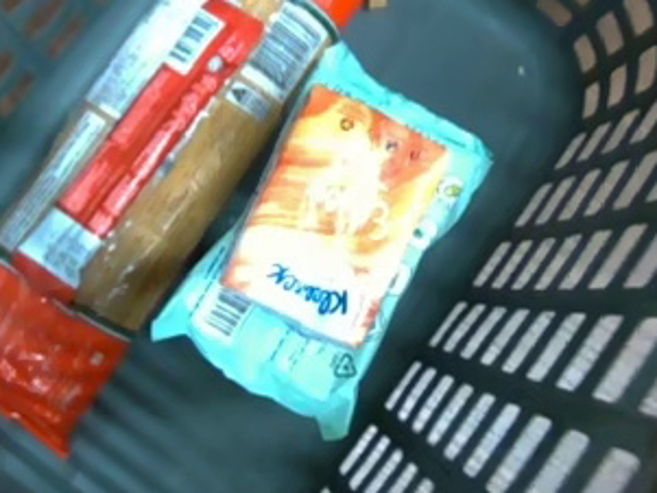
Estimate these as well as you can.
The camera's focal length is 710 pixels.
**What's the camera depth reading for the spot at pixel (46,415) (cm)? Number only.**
32.7

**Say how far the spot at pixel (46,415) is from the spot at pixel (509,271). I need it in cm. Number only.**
22.1

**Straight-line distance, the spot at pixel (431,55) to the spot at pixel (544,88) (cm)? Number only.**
6.3

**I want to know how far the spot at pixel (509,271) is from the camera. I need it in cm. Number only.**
31.5

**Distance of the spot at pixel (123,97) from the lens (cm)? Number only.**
33.1

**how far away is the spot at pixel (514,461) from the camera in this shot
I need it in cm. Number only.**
19.7

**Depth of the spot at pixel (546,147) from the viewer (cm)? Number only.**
37.1

